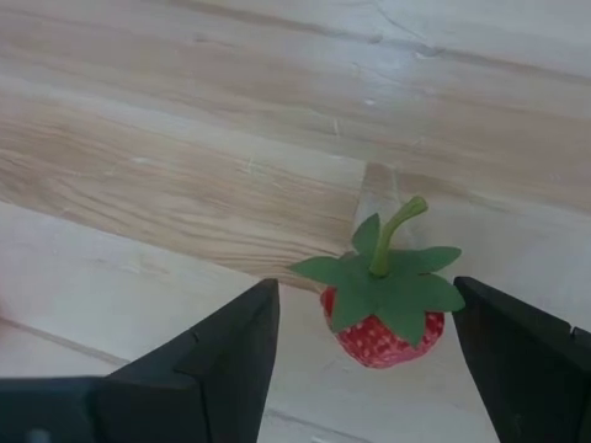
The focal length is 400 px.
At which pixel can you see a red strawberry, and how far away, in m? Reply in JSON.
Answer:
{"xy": [382, 318], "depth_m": 0.089}

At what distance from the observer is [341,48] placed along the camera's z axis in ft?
0.378

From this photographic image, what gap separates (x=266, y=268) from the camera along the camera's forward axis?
0.129 meters

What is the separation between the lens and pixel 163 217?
0.136 metres

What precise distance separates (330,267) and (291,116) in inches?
1.87

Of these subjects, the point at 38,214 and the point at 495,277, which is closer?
the point at 495,277

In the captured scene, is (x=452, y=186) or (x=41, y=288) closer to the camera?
(x=452, y=186)

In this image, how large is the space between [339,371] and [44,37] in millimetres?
146

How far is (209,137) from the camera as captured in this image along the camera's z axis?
129mm

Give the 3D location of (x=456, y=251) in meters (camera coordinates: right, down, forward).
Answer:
(0.044, 0.008, 0.106)

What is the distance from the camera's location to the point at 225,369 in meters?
0.067

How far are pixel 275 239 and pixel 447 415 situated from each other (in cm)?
7.7

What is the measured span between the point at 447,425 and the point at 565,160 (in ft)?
0.284

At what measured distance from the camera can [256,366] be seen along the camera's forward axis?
3.31 inches

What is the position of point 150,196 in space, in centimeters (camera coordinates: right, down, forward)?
(-4.7, -0.8, 13.6)

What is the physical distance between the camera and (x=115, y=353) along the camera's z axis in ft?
0.484

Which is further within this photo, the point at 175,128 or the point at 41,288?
the point at 41,288

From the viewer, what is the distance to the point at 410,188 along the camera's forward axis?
0.377ft
